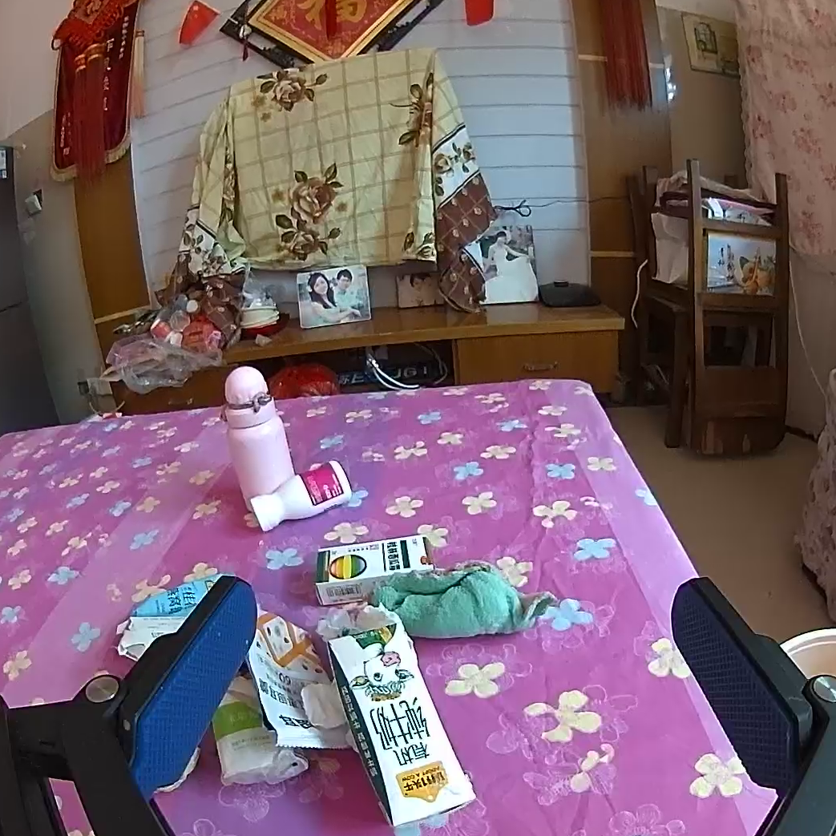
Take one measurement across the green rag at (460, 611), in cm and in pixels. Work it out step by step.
Real size ≈ 5.5 cm
Endpoints: (455, 566), (463, 638)
Size in pixels = sqrt((463 - 455)^2 + (638 - 566)^2) = 72 px
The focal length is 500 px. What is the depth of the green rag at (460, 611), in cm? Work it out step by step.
Distance from the camera = focal length * real size / size in pixels = 500 * 5.5 / 72 = 38.2 cm
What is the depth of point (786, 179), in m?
1.11
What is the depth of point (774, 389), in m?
1.32
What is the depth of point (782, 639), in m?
0.77
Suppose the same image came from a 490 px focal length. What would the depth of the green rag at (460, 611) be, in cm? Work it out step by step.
Distance from the camera = focal length * real size / size in pixels = 490 * 5.5 / 72 = 37.4 cm
